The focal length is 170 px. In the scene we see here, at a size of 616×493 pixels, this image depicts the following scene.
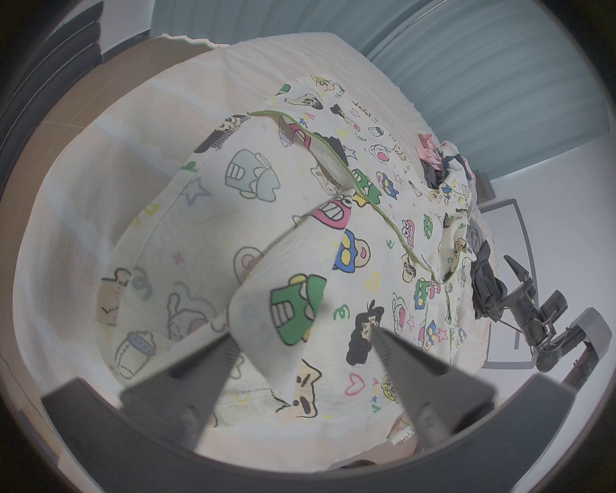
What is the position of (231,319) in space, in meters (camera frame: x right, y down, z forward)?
(-0.042, 0.042, 0.084)

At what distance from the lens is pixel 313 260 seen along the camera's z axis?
4.40 inches

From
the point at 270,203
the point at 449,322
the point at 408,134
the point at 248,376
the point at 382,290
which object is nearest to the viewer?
the point at 248,376

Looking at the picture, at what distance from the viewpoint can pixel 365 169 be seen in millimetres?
201

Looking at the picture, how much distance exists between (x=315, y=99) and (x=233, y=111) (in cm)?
10.2

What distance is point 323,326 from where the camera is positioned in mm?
126

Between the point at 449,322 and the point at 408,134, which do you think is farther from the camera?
the point at 408,134

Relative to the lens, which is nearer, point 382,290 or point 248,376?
point 248,376

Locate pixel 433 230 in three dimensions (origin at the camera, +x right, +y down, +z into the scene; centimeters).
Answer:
(24.4, -2.9, 27.2)

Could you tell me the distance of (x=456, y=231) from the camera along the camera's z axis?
0.998 ft

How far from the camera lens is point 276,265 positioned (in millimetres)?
103

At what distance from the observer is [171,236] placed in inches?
3.44

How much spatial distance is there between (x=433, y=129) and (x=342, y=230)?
159.9cm

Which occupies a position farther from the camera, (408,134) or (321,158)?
(408,134)

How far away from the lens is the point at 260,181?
0.415ft

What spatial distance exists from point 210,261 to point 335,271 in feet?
0.31

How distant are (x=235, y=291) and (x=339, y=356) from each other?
10.1cm

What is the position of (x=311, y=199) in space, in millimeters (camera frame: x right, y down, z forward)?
(4, -43, 148)

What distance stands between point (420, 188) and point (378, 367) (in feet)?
1.13

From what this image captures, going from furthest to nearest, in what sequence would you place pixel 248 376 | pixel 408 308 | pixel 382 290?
pixel 408 308
pixel 382 290
pixel 248 376

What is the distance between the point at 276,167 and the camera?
0.456 ft

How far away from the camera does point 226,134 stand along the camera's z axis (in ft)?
0.40

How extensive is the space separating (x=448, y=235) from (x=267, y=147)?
39.6cm
